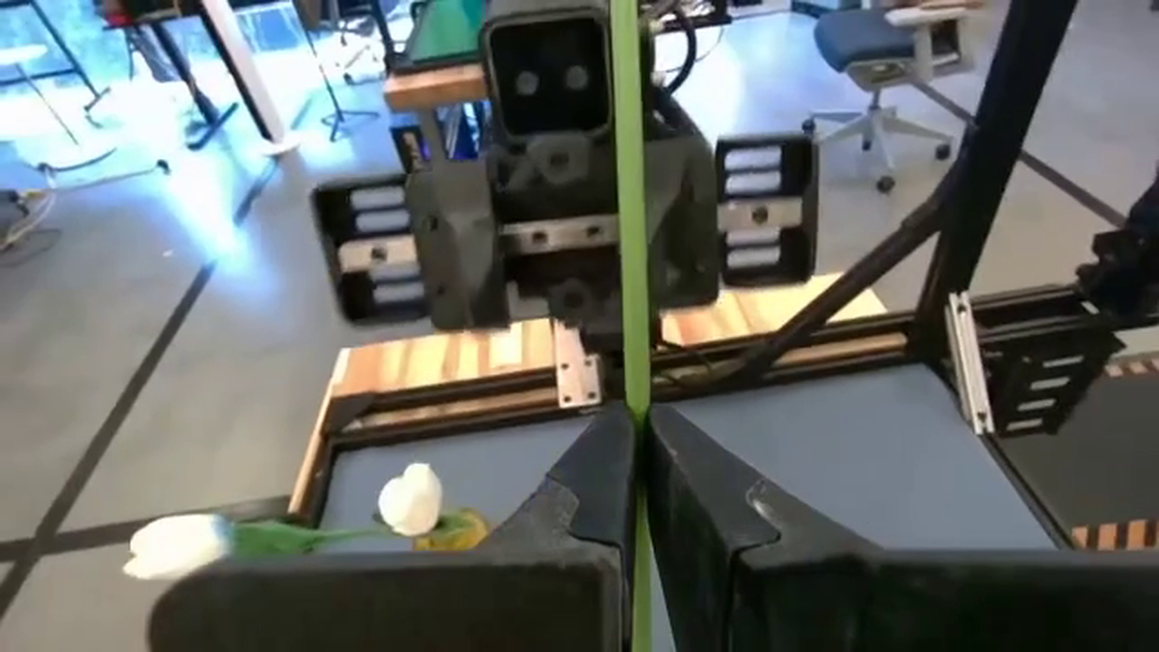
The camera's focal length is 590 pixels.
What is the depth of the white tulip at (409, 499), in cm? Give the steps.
Physical size: about 3.2 cm
Edge pixels: (379, 499), (440, 499)
Size in the image = 440 - 379 = 61 px
Distance = focal length * physical size / size in the image = 590 * 3.2 / 61 = 31.0 cm
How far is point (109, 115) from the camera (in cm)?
417.3
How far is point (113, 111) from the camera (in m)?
4.186
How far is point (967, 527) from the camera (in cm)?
55.1
